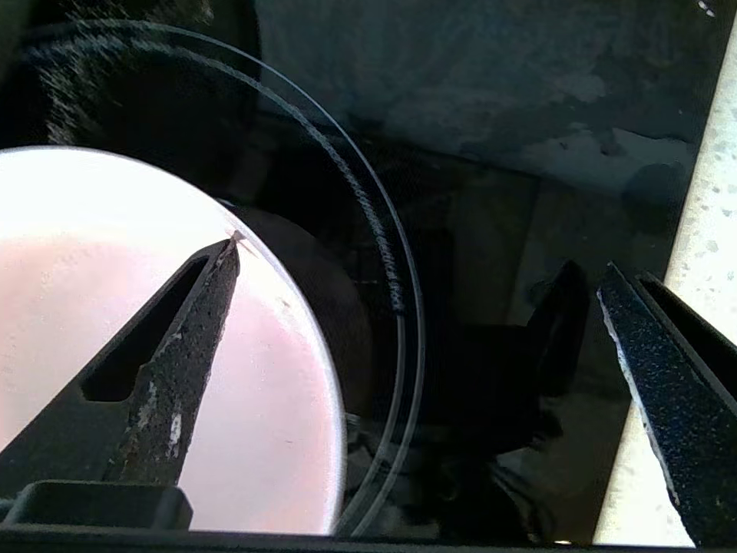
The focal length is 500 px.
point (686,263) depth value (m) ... 0.15
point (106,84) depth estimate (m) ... 0.16
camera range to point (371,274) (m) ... 0.15
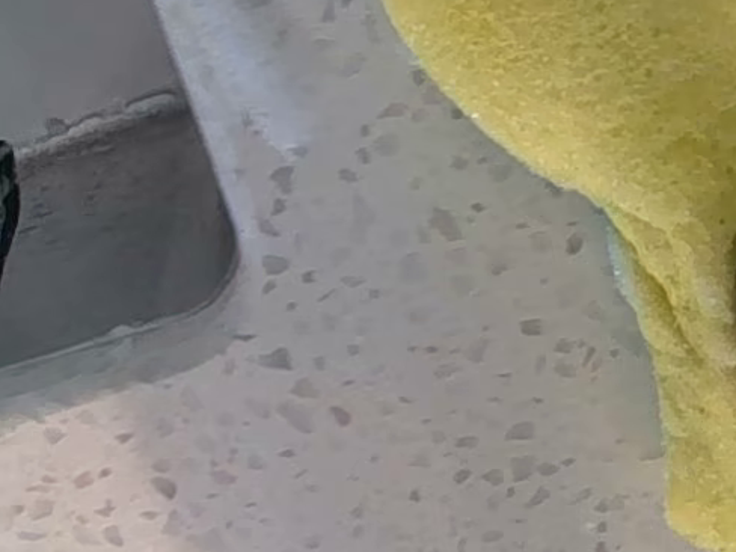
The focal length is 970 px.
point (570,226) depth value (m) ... 0.15
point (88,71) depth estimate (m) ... 0.34
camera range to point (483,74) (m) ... 0.12
